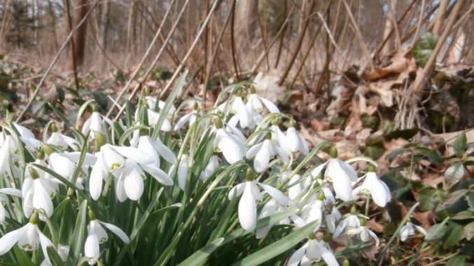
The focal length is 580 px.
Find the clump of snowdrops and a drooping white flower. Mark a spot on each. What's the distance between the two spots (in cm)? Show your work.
Clump of snowdrops: pixel (161, 224), depth ≈ 35.5 cm
Drooping white flower: pixel (253, 199), depth ≈ 30.8 cm
Offset in the image plane ≈ 5.4 cm
Depth offset = 35.5 − 30.8 = 4.7 cm
Distance = √(offset in the image plane² + depth offset²) = √(5.4² + 4.7²) = 7.2 cm
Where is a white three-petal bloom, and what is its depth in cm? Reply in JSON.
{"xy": [20, 240], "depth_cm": 29.5}
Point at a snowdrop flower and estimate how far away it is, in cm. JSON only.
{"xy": [116, 165], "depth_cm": 29.3}
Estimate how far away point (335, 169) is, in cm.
33.6
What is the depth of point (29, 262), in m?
0.322
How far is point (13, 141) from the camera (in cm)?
33.2
